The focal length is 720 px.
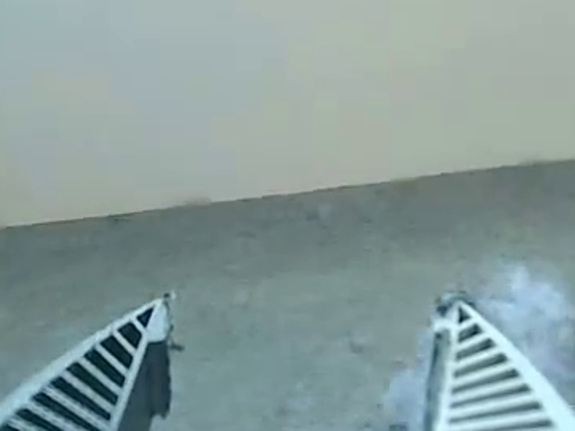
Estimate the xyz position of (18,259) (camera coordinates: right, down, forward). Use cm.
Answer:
(-18.5, 3.0, 48.0)

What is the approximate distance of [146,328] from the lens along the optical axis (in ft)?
0.394

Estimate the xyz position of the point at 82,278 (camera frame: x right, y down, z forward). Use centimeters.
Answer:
(-13.5, 4.2, 46.3)

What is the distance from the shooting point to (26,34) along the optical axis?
17.81 inches

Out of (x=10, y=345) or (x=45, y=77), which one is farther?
(x=45, y=77)

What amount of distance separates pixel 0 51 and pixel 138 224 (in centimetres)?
15.1

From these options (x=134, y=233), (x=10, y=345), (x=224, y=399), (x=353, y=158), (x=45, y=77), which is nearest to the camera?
(x=224, y=399)

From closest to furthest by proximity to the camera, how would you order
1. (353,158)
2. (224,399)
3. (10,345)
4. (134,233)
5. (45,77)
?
(224,399) → (10,345) → (45,77) → (134,233) → (353,158)

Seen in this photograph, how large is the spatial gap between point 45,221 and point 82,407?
0.457 metres

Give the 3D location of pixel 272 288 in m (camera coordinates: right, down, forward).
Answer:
(-0.010, 0.046, 0.458)

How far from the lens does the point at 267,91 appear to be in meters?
0.509

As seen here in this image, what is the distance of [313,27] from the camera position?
0.490m

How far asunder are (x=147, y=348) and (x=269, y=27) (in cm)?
39.6

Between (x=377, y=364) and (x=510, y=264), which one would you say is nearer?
(x=377, y=364)

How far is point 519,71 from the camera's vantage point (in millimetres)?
539

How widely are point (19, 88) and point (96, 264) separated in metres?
0.130

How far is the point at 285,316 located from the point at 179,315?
6.4 centimetres

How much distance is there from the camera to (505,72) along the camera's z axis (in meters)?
0.538

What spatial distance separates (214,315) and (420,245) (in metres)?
0.152

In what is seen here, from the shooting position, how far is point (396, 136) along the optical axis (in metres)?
0.551

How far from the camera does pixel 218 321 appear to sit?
43.0 centimetres

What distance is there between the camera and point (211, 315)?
0.436 m

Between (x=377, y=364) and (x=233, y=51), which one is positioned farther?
(x=233, y=51)
